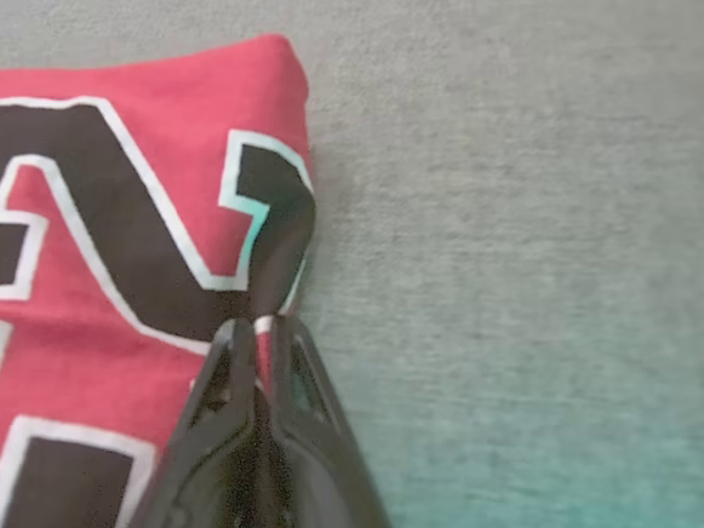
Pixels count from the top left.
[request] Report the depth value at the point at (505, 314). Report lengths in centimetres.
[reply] 10.3 centimetres, roughly.
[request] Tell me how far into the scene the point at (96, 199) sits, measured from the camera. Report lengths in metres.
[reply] About 0.095 metres.
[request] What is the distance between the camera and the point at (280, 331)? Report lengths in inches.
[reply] The depth is 3.6 inches.
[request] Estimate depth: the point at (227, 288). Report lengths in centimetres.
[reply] Approximately 9.5 centimetres.
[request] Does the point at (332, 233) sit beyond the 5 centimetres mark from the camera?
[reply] Yes.
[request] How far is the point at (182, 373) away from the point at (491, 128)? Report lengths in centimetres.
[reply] Approximately 8.3 centimetres.
